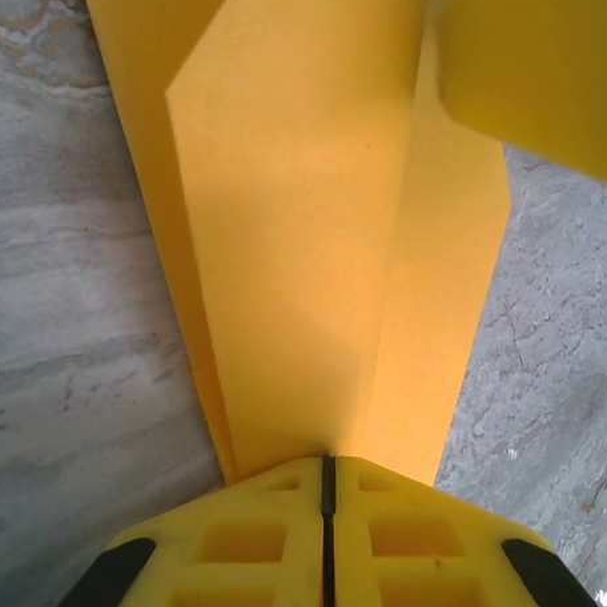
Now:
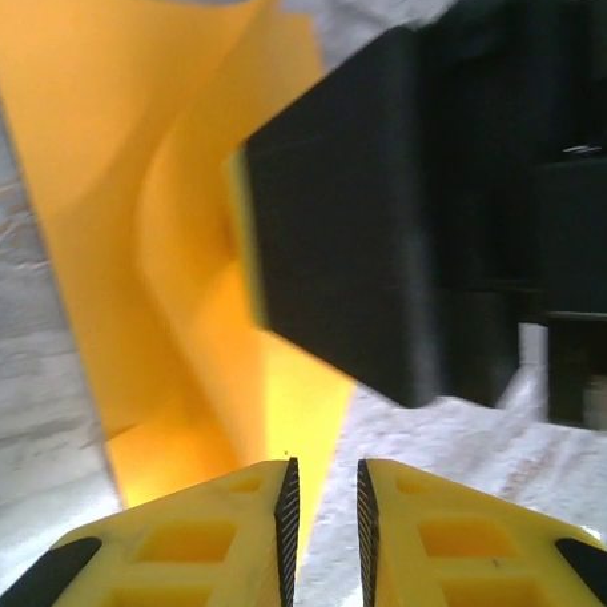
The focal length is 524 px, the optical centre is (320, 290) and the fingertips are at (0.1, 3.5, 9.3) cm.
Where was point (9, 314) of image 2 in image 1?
[46, 166]
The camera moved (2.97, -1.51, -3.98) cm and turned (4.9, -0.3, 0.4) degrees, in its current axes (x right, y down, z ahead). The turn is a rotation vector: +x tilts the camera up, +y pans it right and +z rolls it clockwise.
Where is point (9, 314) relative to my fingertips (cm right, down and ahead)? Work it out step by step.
In image 1: (46, 166)
Lens distortion: small
With the camera's turn undone = (46, 166) rotated by (-4.9, 0.3, -0.4) degrees = (53, 215)
Shift in y = 215 - 314 = -99 px
Pixels from centre = 215 - 290 = -75 px
Depth = (focal length * move down - pixels from centre * move ahead) / shift = (524 * (-1.51) - (-75) * (-3.98)) / (-99) = (-791.24 - 298.5) / (-99) = -1089.74 / (-99) = 11.0 cm
Right of the camera = (x - centre x) * depth / focal length = (9 - 320) * 11.0 / 524 = -6.5 cm
Down from the camera = (y - centre y) * depth / focal length = (314 - 290) * 11.0 / 524 = 0.5 cm
From the fingertips = (right, down, depth) - fingertips = (-6.5, 0.5, 11.0) - (0.1, 3.5, 9.3) = (-6.6, -3.0, 1.7) cm
Would closing now pinch that exact spot? no
